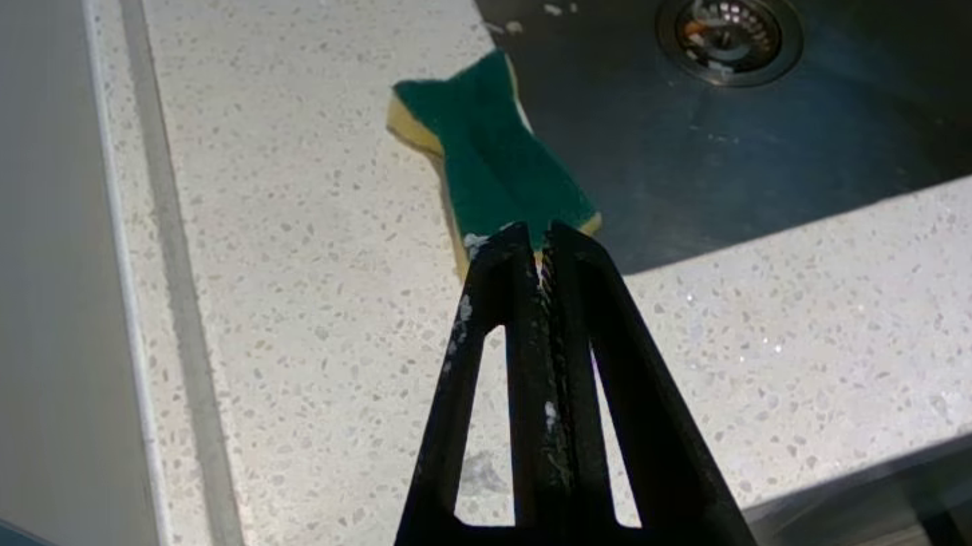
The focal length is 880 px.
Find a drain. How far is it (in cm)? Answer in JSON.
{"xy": [726, 20], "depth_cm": 68.4}
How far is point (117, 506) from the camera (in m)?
0.242
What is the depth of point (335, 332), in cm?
32.4
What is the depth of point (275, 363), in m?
0.318
